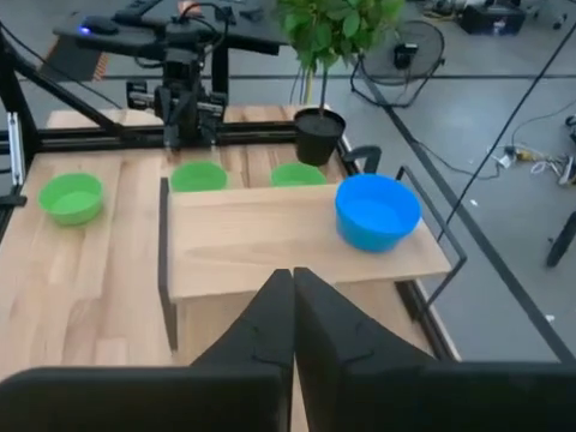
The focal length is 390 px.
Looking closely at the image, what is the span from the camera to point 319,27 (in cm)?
66.3

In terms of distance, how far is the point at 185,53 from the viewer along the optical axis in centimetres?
67.1

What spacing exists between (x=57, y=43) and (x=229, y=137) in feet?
9.641

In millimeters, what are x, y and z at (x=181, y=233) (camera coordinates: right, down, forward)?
(-154, 25, 553)

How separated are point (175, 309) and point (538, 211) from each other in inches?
89.75

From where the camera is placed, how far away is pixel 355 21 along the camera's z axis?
2.113ft

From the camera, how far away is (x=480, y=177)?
2.384 m

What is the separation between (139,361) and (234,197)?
0.288 metres

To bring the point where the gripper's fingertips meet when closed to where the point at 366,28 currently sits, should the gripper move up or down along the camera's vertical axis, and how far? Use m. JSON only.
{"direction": "up", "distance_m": 0.331}

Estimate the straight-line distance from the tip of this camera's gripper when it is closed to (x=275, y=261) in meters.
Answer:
0.437

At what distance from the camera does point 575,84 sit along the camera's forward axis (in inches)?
134.61

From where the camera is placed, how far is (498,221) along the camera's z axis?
2.127m

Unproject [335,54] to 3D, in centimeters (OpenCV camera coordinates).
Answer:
(8.3, -29.0, 70.8)

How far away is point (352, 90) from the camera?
2.953 meters

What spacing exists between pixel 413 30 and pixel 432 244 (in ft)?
8.198

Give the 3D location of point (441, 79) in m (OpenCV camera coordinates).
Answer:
(1.231, -1.103, 3.256)

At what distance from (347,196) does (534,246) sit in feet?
6.017

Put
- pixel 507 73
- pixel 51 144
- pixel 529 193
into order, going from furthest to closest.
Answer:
1. pixel 507 73
2. pixel 529 193
3. pixel 51 144

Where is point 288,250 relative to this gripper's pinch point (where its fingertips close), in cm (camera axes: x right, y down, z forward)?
(-0.2, 3.0, 45.3)

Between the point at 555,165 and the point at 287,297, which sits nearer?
the point at 287,297

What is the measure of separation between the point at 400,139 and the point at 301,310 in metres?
2.632

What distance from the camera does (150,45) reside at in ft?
3.824

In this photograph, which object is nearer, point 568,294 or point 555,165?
point 568,294

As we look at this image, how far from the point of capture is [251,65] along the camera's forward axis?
10.232ft

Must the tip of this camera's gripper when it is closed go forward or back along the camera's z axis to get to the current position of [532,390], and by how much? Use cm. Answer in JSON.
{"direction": "back", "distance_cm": 7.2}

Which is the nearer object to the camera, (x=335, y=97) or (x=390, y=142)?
(x=390, y=142)

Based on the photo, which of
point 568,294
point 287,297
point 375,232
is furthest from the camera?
point 568,294
